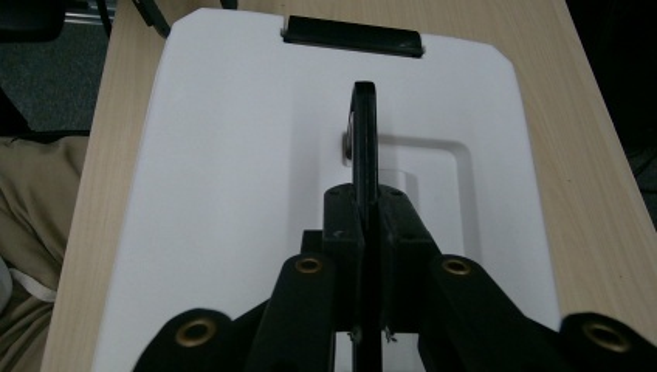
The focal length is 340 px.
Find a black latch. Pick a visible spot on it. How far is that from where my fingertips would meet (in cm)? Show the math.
Where the fingertips would meet: at (354, 205), depth ≈ 11.2 cm
Black latch: at (352, 34), depth ≈ 17.7 cm
Ahead = object depth - fingertip depth = 17.7 - 11.2 = 6.5 cm
Right of the fingertips ≈ 0.4 cm
Down from the fingertips ≈ -8.6 cm
Straight-line distance = sqrt(ahead^2 + right^2 + down^2) = sqrt(6.5^2 + 0.4^2 + (-8.6)^2) = 10.8 cm
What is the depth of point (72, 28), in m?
1.116
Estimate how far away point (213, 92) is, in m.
0.162
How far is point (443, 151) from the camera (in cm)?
17.6
